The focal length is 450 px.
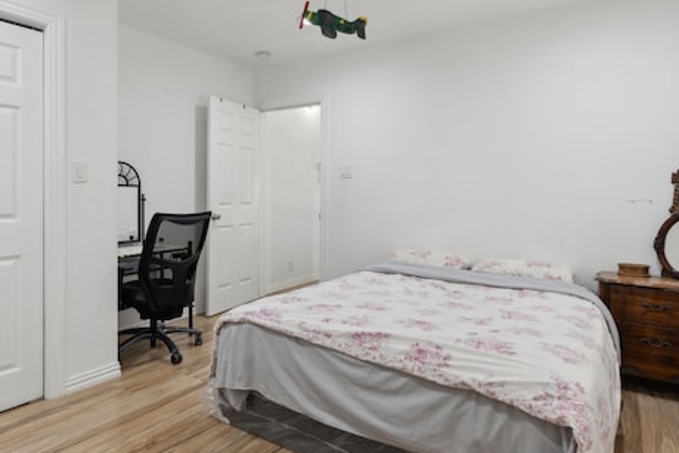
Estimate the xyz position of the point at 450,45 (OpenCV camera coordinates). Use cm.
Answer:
(91, -151, 379)

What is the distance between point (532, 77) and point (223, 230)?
2915 millimetres

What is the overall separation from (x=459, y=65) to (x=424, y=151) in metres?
0.74

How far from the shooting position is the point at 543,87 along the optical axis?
3480 mm

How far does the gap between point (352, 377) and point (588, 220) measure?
89.5 inches

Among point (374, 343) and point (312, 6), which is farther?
point (312, 6)

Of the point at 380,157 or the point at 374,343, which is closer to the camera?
the point at 374,343

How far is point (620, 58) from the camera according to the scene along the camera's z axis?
10.6 feet

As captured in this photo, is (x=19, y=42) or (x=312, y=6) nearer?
(x=19, y=42)

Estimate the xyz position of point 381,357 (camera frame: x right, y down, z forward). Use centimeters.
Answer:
(16, 53, 192)

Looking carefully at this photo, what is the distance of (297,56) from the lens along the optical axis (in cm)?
442

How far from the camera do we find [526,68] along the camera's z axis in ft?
11.6

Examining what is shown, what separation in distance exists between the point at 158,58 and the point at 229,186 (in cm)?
132

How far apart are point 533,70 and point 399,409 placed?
9.10ft

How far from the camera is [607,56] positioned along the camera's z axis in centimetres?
327

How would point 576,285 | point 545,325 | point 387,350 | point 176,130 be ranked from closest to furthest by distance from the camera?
1. point 387,350
2. point 545,325
3. point 576,285
4. point 176,130

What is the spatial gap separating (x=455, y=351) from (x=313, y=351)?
615 millimetres

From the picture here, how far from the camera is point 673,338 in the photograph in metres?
2.91

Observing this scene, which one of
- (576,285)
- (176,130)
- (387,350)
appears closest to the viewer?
(387,350)

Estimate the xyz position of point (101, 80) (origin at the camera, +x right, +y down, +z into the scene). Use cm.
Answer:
(-146, -89, 260)

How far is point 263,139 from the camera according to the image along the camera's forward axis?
15.6ft

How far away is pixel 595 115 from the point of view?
10.9 feet

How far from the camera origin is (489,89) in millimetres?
3670
